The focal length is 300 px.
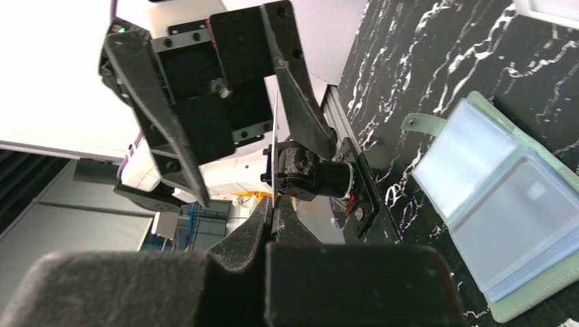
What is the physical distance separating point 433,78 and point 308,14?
1.217 feet

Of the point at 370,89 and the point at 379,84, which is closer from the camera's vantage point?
the point at 379,84

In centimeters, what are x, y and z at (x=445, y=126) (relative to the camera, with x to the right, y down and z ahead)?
(14.5, -3.7, 27.4)

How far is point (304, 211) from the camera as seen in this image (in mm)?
789

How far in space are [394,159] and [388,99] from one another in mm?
101

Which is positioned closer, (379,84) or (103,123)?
(379,84)

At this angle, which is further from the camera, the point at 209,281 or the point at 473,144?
the point at 473,144

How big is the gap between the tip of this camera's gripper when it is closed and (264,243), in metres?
0.066

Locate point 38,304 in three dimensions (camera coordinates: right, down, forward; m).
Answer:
(-0.025, 0.014, 0.029)

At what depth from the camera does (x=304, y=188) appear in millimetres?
448

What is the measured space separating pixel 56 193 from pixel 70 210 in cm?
28.4

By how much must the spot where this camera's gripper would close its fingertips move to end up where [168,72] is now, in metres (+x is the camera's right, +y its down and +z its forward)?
(-0.078, -0.084, 0.059)

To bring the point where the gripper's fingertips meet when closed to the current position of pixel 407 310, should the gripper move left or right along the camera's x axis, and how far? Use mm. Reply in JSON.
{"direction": "right", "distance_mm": 20}

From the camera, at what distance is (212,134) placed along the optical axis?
8.70 inches

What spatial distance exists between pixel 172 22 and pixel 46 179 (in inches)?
148.29

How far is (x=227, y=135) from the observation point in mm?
225

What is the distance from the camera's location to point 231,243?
0.084 m

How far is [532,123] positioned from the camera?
213 millimetres

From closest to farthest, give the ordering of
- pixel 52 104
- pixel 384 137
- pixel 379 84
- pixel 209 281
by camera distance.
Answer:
pixel 209 281 → pixel 384 137 → pixel 379 84 → pixel 52 104

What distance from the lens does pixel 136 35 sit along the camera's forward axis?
0.181 m

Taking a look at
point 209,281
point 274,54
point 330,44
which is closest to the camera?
point 209,281

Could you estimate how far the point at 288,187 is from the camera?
1.443 ft

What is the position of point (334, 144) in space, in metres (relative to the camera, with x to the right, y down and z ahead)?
(0.027, -0.013, 0.181)

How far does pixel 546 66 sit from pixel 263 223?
23.9 centimetres

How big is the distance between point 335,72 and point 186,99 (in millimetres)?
548

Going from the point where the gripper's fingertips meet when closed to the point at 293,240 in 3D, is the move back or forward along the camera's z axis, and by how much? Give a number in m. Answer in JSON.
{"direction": "back", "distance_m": 0.065}

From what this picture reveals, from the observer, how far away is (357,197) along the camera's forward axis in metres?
0.474
